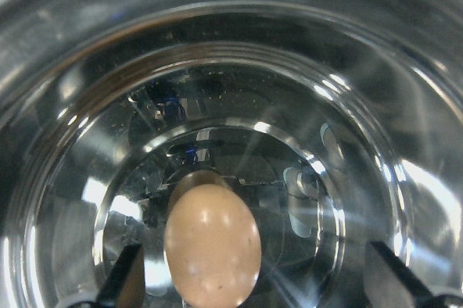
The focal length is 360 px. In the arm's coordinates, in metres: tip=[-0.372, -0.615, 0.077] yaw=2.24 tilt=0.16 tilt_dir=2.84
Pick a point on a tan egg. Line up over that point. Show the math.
Tan egg: at (211, 238)
Going straight down, the gripper lands at: (251, 251)
Error right in the image: about -0.018 m
Error up in the image: about 0.009 m
Image right, in the arm's axes = (cos(yaw), sin(yaw)) = (cos(2.24), sin(2.24)) = (-0.620, 0.784)
Image up, in the arm's axes = (-sin(yaw), cos(yaw)) = (-0.784, -0.620)
Move = error right * image right + error up * image up = -0.018 * (-0.620, 0.784) + 0.009 * (-0.784, -0.620) = (0.004, -0.020) m
Goal = tip + move = (-0.372, -0.615) + (0.004, -0.020) = (-0.368, -0.635) m
Length of the move = sqrt(0.004^2 + (-0.020)^2) = 0.02040 m
Lined up before the move (within 0.02 m)? 0.02040 >= 0.02, so no
